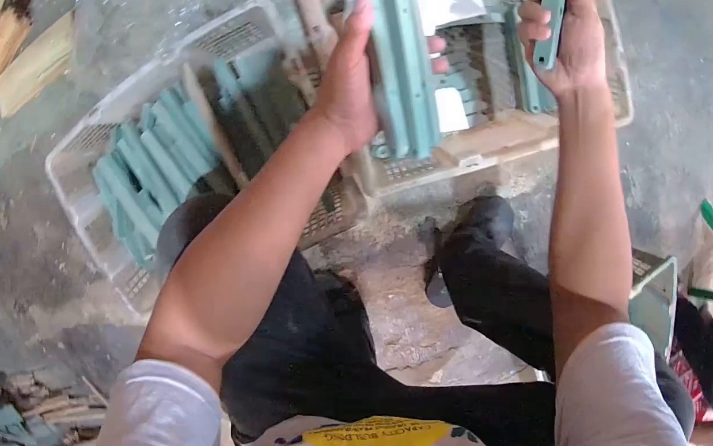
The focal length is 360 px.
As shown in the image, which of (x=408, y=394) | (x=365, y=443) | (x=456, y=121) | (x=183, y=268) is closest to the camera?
(x=365, y=443)

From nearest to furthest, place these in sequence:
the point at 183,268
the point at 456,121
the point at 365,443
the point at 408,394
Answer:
the point at 365,443
the point at 183,268
the point at 408,394
the point at 456,121

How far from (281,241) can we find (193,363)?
0.13 metres

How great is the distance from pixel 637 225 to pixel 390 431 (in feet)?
2.79

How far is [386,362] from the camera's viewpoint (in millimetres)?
816

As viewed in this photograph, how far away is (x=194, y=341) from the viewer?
0.26 meters

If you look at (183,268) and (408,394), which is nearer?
(183,268)

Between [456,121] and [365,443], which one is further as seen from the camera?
[456,121]

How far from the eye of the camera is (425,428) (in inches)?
9.72

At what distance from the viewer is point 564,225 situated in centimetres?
31.5

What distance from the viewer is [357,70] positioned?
11.05 inches

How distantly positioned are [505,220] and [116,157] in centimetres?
73.5

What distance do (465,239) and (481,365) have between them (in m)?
0.46

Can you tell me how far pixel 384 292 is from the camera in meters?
0.74

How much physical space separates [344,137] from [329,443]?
258 millimetres

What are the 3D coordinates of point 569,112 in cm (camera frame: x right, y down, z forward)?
(21.4, -11.3, 29.9)

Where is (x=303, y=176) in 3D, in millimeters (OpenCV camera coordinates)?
(-46, -41, 307)

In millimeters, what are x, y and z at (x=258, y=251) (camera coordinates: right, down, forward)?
(-83, 24, 294)

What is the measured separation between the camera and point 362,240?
69.6cm

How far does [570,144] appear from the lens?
0.30 m

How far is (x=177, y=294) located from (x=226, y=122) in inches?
13.51

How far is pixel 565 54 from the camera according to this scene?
280 millimetres
